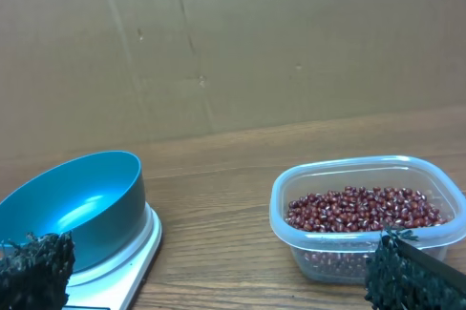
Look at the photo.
[request] Suppose a toy car drives from the bowl near <66, 209> straight to the photo's left side. Does it have to cross the middle of the photo?
[reply] No
[request] To shove the tub near <333, 260> toward the middle of the image, which side of it do you press on, left or right?
[reply] Right
